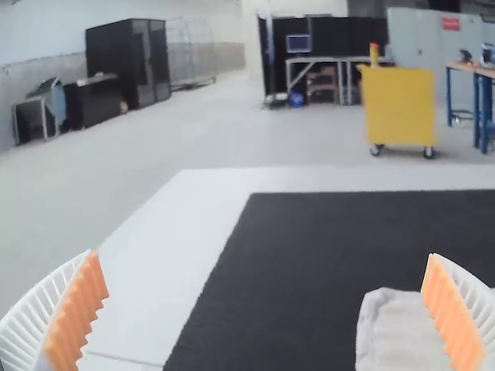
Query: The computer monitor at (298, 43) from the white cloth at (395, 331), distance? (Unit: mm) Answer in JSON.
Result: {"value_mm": 6007}
